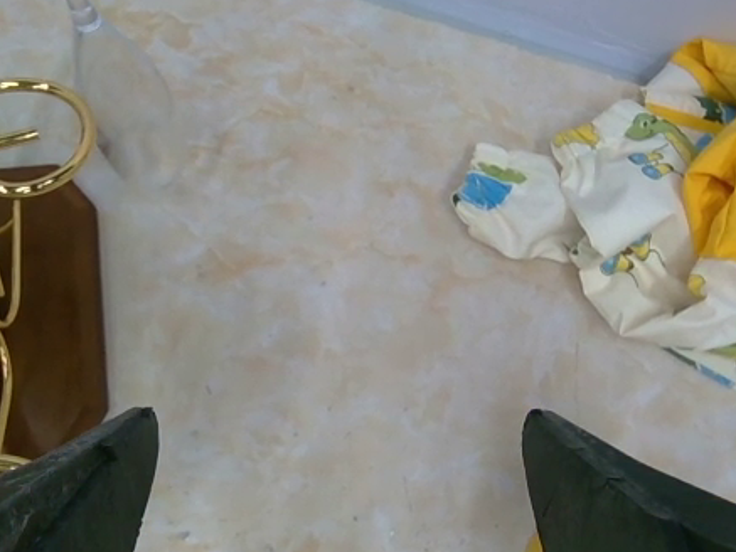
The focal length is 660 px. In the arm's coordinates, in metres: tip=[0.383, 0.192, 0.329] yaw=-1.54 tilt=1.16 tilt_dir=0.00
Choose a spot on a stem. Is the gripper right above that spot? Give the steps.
Stem: pixel (85, 17)
Where the gripper would land: (304, 485)
Gap right in the image ≈ -0.118 m
Gap up in the image ≈ 0.210 m
Image right, in the arm's axes = (cos(yaw), sin(yaw)) = (cos(-1.54), sin(-1.54)) = (0.031, -1.000)
Image up, in the arm's axes = (-sin(yaw), cos(yaw)) = (1.000, 0.031)
Move = gap right * image right + gap up * image up = -0.118 * (0.031, -1.000) + 0.210 * (1.000, 0.031) = (0.206, 0.125) m
Target = tip + move = (0.383, 0.192) + (0.206, 0.125) = (0.589, 0.317) m
Distance to move = sqrt(0.206^2 + 0.125^2) = 0.241 m
Lined up (within 0.02 m)? 0.241 >= 0.02, so no
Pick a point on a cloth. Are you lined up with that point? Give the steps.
Cloth: pixel (714, 207)
Where the gripper would land: (304, 485)
Gap right in the image ≈ 0.267 m
Gap up in the image ≈ 0.179 m
Image right, in the arm's axes = (cos(yaw), sin(yaw)) = (cos(-1.54), sin(-1.54)) = (0.031, -1.000)
Image up, in the arm's axes = (-sin(yaw), cos(yaw)) = (1.000, 0.031)
Move = gap right * image right + gap up * image up = 0.267 * (0.031, -1.000) + 0.179 * (1.000, 0.031) = (0.187, -0.261) m
Target = tip + move = (0.383, 0.192) + (0.187, -0.261) = (0.570, -0.069) m
Distance to move = sqrt(0.187^2 + (-0.261)^2) = 0.321 m
Lined up (within 0.02 m)? 0.321 >= 0.02, so no
